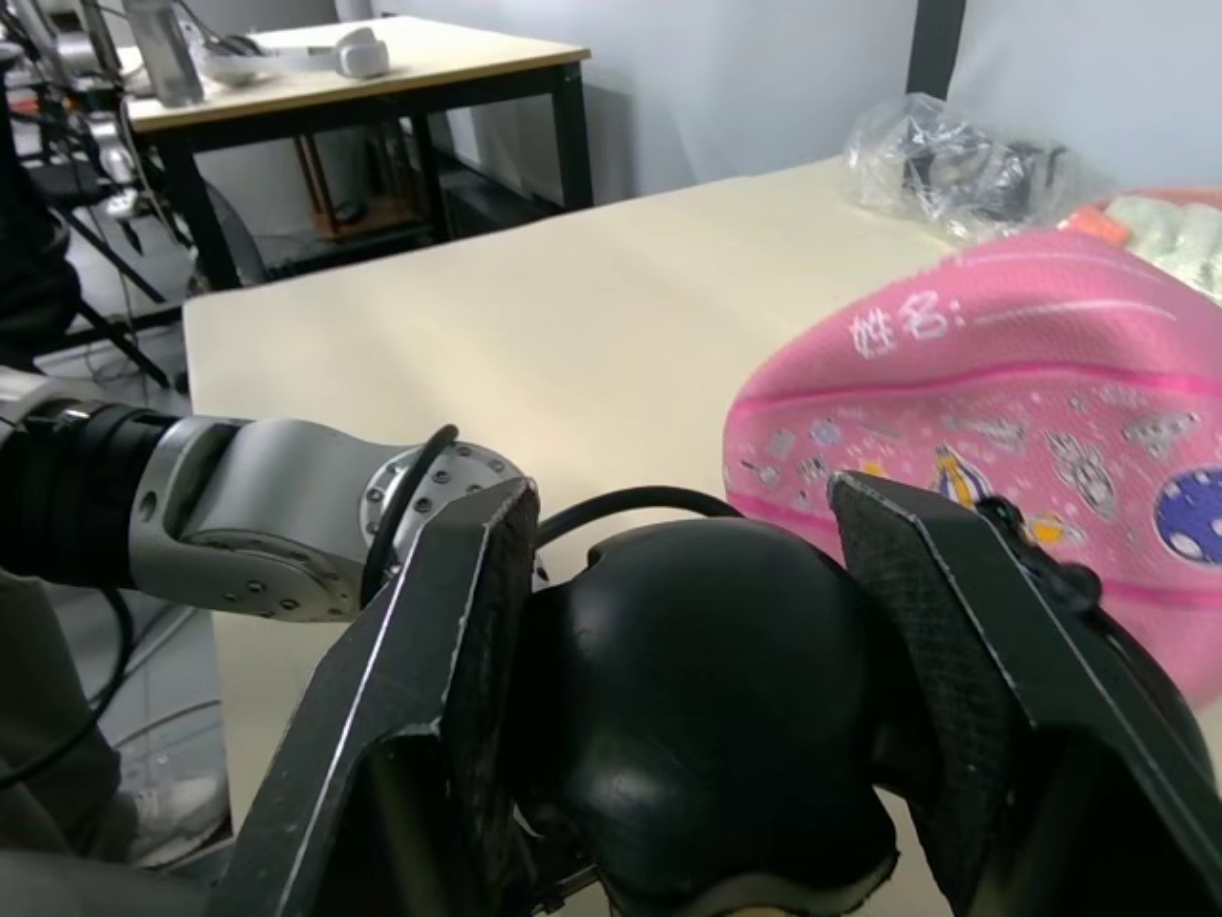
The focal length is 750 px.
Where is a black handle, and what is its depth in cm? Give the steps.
Location: (716, 715)
Opposite edges: (518, 738), (885, 708)
Span in the image = √((885 − 518)² + (738 − 708)²) = 368 px
Actual span ≈ 3.6 cm
Distance from the camera = focal length × actual span ÷ span in the image = 750 × 3.6 ÷ 368 = 7.3 cm
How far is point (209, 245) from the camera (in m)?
1.210
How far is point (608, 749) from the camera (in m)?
0.069
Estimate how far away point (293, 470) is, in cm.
24.0
